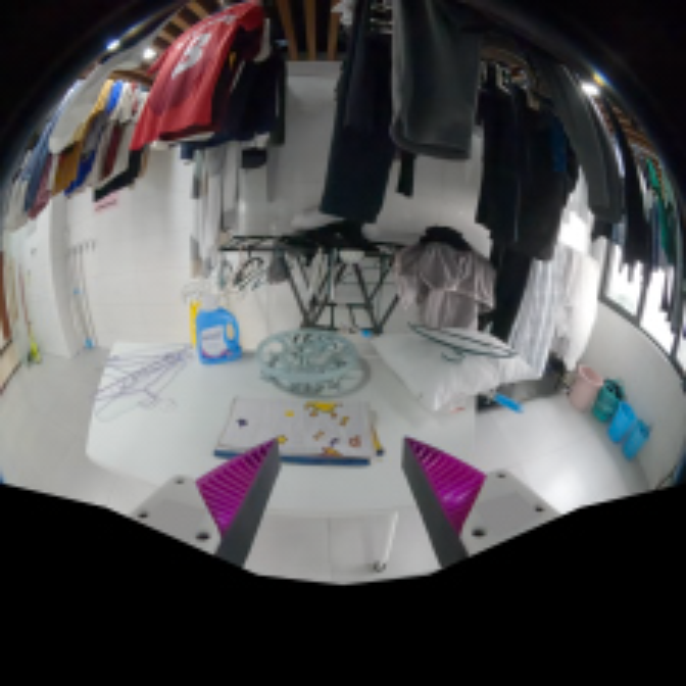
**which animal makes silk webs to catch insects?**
Spiders spin silk webs to catch insects.

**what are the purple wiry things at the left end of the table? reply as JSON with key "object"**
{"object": "clothes hangers"}

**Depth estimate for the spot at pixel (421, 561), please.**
0.86 m

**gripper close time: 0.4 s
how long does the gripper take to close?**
The gripper takes 0.4 s to close.

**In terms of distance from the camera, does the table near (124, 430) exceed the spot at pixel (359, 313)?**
no

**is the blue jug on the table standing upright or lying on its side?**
standing upright

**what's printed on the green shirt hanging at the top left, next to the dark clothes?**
that shirt is red, with white print on it

